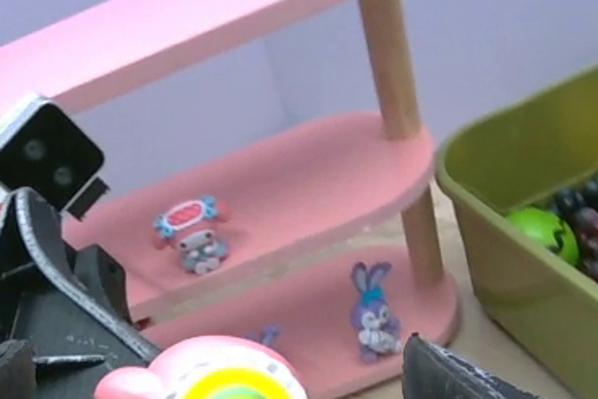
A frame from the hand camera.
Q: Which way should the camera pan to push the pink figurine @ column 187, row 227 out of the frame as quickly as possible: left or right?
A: Right
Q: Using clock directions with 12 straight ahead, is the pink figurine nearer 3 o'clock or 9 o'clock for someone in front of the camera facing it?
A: 3 o'clock
